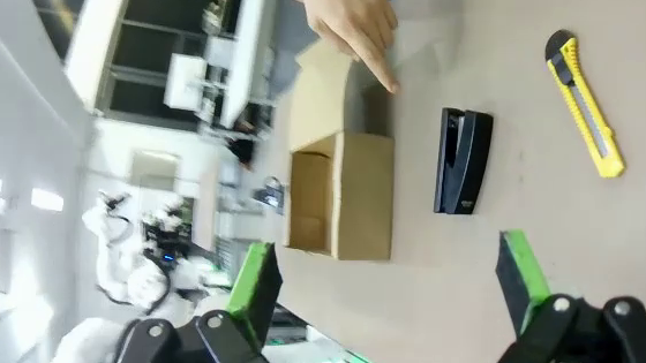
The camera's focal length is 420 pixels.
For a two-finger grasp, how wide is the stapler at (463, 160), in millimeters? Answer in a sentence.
The stapler at (463, 160) has a width of 52 mm.

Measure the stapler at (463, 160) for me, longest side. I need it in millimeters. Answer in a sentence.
The true length of the stapler at (463, 160), not its pixel size, is 109 mm.

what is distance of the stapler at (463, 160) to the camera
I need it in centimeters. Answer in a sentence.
Along the camera's viewing axis, the stapler at (463, 160) is 42.6 cm out.

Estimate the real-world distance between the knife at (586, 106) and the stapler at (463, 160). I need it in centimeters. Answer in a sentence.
The actual distance between the knife at (586, 106) and the stapler at (463, 160) is close to 14.4 cm.

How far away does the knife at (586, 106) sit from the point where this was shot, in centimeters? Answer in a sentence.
The depth of the knife at (586, 106) is 32.6 cm.

